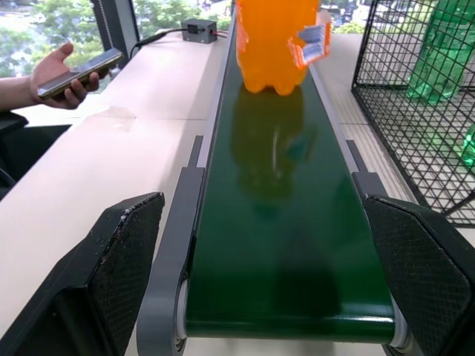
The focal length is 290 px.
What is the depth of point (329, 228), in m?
0.136
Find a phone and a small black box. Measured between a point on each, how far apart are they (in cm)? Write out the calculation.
Phone: pixel (81, 73), depth ≈ 52.3 cm
Small black box: pixel (199, 29), depth ≈ 56.0 cm
Offset across the image ≈ 23.0 cm
Depth offset = 56.0 - 52.3 = 3.7 cm
Distance = √(offset across the image² + depth offset²) = √(23.0² + 3.7²) = 23.3 cm
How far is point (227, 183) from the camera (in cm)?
16.3
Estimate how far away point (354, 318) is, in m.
0.107
